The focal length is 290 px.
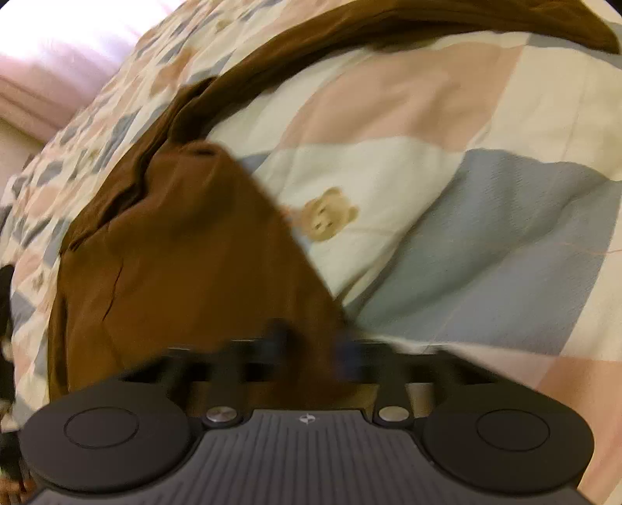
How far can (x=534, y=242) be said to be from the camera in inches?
4.88

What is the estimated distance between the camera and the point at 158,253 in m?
0.23

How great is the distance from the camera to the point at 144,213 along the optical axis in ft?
0.78

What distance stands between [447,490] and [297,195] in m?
0.17

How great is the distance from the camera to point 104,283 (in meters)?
0.27

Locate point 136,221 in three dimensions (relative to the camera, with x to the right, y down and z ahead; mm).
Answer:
(-171, -42, 243)

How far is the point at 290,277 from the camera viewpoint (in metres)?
0.16

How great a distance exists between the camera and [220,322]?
0.17 m

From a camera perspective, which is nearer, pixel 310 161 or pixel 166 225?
pixel 310 161

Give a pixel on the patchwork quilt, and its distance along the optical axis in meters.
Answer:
(486, 233), 0.136 meters

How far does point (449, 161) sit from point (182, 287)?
0.656 ft

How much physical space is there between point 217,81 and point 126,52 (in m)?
1.77

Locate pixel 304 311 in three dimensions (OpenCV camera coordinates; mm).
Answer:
(-4, 25, 151)

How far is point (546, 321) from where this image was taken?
0.344 feet

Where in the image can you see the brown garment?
(187, 272)

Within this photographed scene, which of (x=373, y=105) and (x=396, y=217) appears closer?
(x=396, y=217)

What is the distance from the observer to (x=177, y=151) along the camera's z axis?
0.866ft

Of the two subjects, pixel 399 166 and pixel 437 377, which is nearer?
pixel 437 377

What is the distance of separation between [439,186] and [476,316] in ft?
0.24
